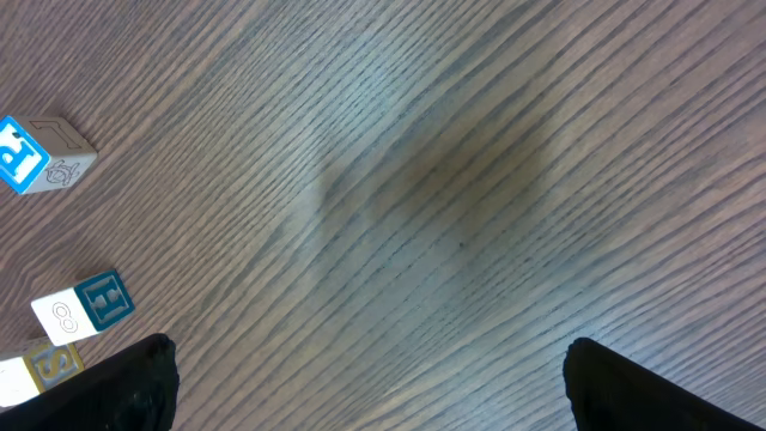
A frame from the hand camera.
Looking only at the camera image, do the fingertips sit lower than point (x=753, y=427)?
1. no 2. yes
1. no
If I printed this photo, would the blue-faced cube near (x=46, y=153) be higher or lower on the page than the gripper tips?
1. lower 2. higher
2. higher
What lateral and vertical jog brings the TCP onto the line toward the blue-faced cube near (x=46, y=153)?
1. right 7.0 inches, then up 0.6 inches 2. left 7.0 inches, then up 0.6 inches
2. left 7.0 inches, then up 0.6 inches
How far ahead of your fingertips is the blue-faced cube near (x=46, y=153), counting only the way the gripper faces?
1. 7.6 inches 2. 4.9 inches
2. 4.9 inches
